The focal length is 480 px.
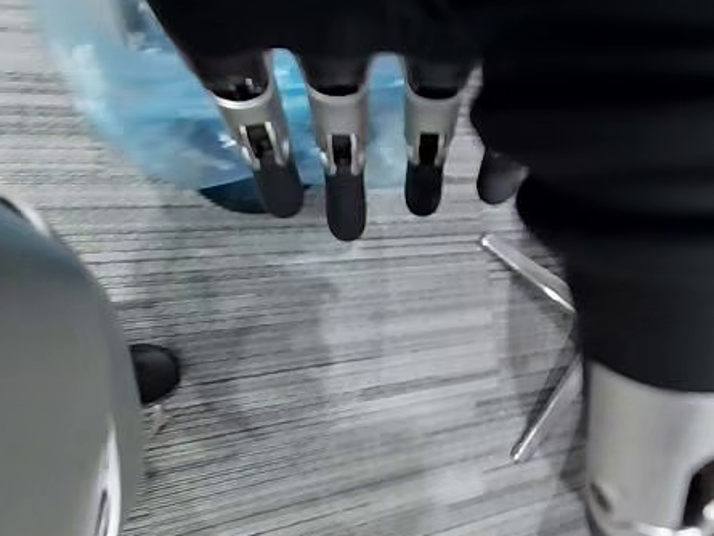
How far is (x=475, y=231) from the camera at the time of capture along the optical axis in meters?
0.682

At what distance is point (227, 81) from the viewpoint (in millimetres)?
118

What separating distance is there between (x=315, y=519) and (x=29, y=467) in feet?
1.603

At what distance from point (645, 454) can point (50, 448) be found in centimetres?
15.8

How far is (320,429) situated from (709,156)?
0.576m

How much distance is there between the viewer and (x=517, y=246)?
70.2cm

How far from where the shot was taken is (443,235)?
66.4 cm

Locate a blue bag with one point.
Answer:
(108, 61)

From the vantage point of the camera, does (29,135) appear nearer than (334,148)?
No

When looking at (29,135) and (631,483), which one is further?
(29,135)

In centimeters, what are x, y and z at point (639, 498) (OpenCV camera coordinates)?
(4.0, 3.3, 6.3)

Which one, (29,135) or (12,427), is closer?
(12,427)

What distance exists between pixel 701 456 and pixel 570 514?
0.771 metres

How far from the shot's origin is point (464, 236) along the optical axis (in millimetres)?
675

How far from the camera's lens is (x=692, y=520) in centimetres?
6.1

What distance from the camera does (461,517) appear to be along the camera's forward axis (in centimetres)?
62.3

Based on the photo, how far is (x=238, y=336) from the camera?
0.557m

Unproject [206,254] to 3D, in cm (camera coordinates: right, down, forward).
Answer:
(-16.5, -1.3, 55.7)
